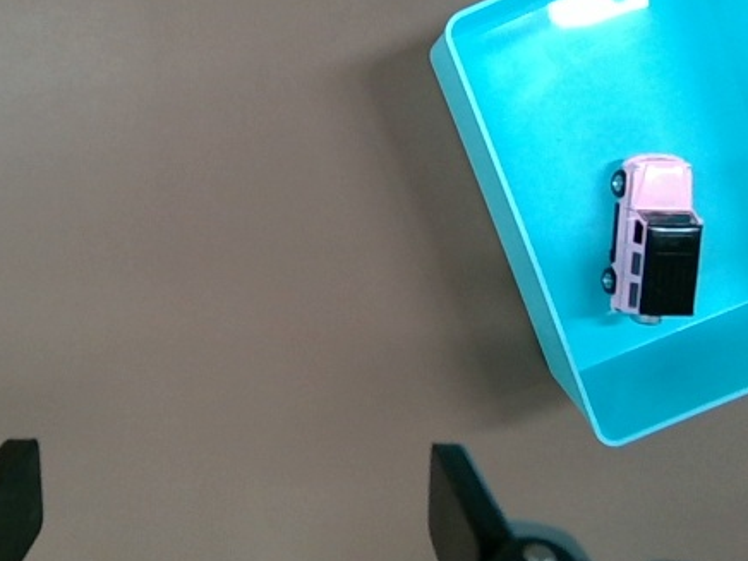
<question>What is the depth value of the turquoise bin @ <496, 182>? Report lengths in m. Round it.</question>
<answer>0.46 m</answer>
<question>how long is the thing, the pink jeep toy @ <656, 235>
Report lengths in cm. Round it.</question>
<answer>13 cm</answer>
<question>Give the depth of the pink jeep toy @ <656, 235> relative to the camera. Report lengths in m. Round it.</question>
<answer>0.49 m</answer>
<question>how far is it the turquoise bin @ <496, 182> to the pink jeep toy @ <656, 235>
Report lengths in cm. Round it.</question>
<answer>14 cm</answer>
